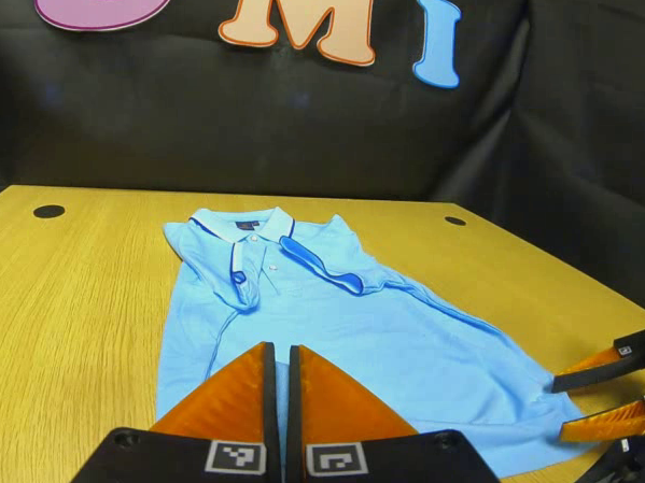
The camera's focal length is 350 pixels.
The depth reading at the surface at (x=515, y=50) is 68.8 cm.
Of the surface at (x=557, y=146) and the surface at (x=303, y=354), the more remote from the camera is the surface at (x=557, y=146).
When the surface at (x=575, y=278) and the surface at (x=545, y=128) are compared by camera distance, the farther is the surface at (x=545, y=128).
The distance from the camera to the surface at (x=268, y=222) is 50.3 cm.
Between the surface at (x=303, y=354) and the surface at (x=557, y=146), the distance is 88.3 cm.
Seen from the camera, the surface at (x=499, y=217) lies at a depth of 82.7 cm.
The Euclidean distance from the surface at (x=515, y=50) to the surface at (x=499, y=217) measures 52.6 cm.
